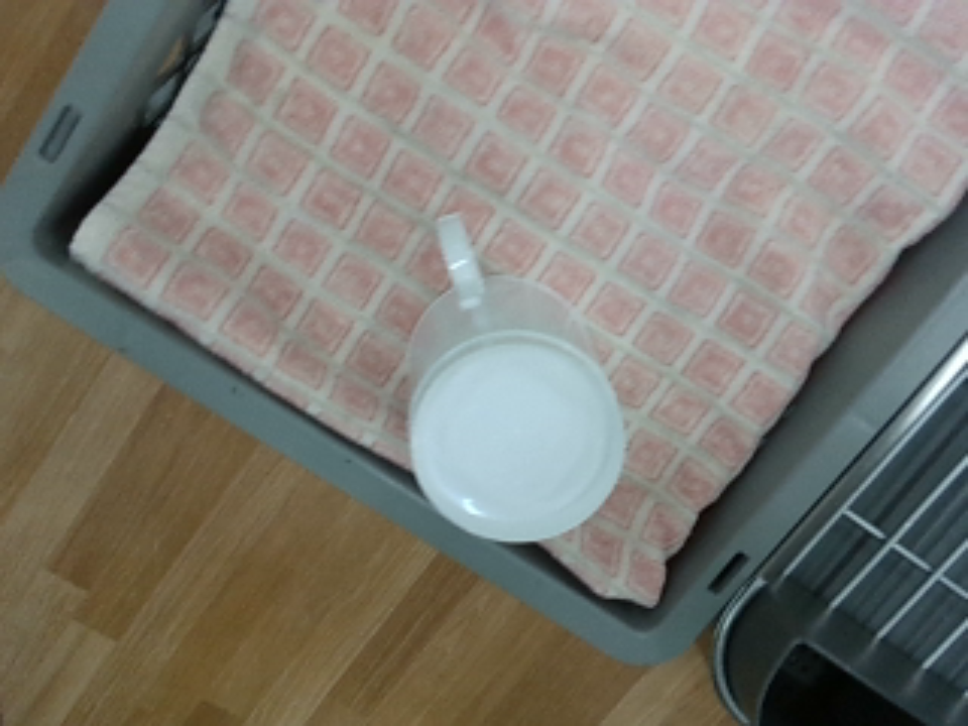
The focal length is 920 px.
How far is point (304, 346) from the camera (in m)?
0.344
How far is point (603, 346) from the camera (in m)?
0.356
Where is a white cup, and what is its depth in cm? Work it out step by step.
Location: (515, 415)
Opposite edges: (412, 378), (603, 378)
Size in the image = 603 - 412 = 191 px
Physical size ≈ 5.9 cm
Depth = focal length * physical size / size in the image = 920 * 5.9 / 191 = 28.4 cm
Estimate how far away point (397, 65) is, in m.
0.329
